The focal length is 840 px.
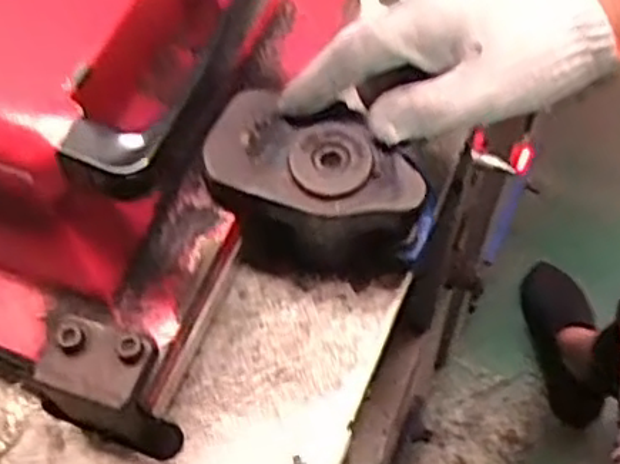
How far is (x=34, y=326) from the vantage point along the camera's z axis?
416 mm

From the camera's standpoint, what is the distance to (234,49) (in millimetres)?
415

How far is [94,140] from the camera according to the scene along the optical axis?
35.9 centimetres

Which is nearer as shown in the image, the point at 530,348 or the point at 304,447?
the point at 304,447

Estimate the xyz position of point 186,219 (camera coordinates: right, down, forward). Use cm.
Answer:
(-6.5, -0.6, 44.1)

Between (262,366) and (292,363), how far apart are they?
1.6cm

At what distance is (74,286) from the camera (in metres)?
0.41

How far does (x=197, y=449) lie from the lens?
1.406ft

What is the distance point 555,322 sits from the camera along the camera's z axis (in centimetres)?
134.3

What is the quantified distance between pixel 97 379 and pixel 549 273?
1072 mm

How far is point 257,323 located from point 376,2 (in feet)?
0.81

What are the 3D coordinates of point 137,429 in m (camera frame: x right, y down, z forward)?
(-0.089, 0.102, 0.434)

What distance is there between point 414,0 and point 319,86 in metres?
0.06

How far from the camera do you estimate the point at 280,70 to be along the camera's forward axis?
1.602 feet

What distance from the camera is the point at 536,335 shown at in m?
1.34

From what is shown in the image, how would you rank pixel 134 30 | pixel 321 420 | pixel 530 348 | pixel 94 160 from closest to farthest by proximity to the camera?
pixel 94 160 → pixel 134 30 → pixel 321 420 → pixel 530 348

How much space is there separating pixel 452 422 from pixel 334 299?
36.04 inches

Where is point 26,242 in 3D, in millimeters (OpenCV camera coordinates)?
(-137, 5, 408)

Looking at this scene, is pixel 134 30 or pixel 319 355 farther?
pixel 319 355

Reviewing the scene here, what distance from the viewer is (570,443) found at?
1.32m

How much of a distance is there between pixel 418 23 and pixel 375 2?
0.17 meters

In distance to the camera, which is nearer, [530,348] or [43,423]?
[43,423]

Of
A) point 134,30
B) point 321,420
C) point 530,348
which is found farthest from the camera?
point 530,348
